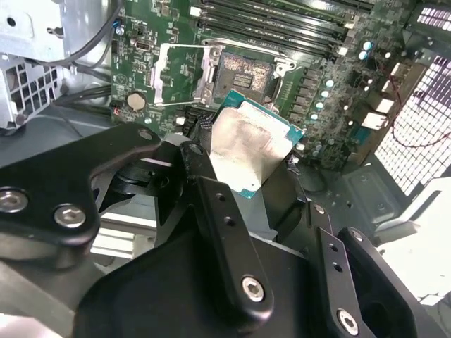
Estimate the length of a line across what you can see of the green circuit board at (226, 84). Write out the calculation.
Physical size ≈ 29.6 cm
Opposite edges: (113, 84), (380, 84)
Size in the image = 380 - 113 = 267 px
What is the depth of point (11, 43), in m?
0.213
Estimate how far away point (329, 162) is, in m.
0.370
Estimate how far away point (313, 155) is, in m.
0.363
